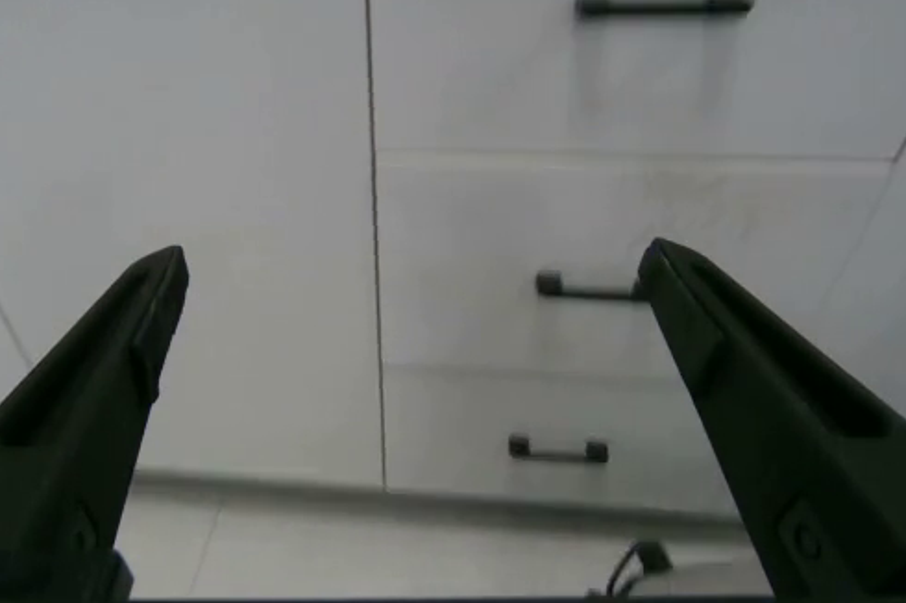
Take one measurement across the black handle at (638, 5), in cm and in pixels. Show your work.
Real size ≈ 10.5 cm
Endpoints: (575, 6), (753, 4)
Apparent size = √((753 − 575)² + (6 − 4)²) = 178 px
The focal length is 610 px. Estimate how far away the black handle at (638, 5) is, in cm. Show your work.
Distance from the camera = focal length × real size ÷ apparent size = 610 × 10.5 ÷ 178 = 36.0 cm
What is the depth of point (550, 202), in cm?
46.2
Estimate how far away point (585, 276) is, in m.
0.50
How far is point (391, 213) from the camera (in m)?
0.48
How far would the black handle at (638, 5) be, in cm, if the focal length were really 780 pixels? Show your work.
Distance from the camera = focal length × real size ÷ apparent size = 780 × 10.5 ÷ 178 = 46.0 cm
